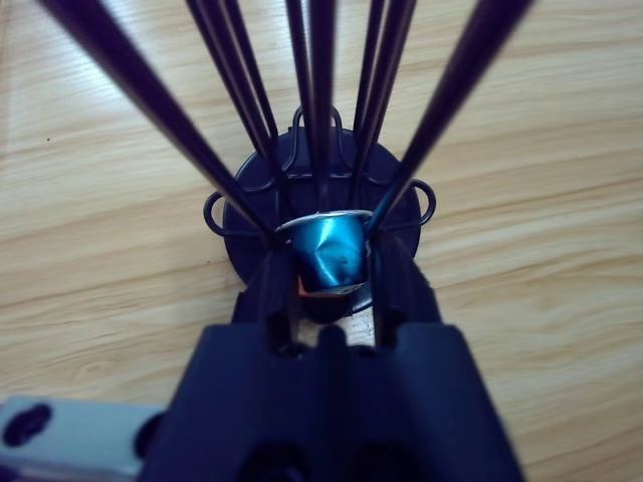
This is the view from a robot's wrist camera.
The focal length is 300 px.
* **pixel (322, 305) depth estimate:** 15 cm
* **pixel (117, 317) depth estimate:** 16 cm
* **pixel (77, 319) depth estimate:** 16 cm
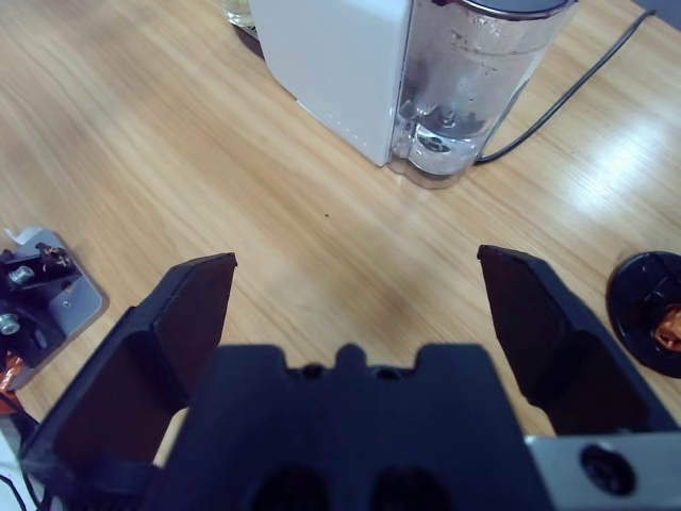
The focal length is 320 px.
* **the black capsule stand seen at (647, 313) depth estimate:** 26 cm
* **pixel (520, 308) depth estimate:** 9 cm
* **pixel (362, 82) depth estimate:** 24 cm
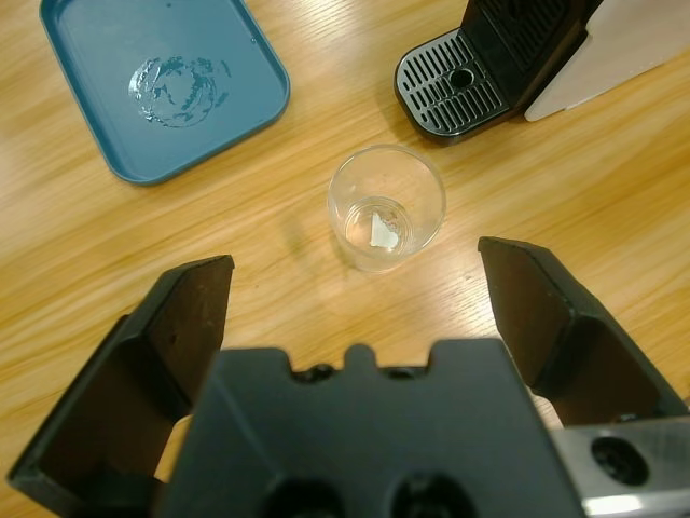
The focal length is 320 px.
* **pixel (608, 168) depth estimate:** 28 cm
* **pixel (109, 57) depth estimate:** 28 cm
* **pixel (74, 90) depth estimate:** 27 cm
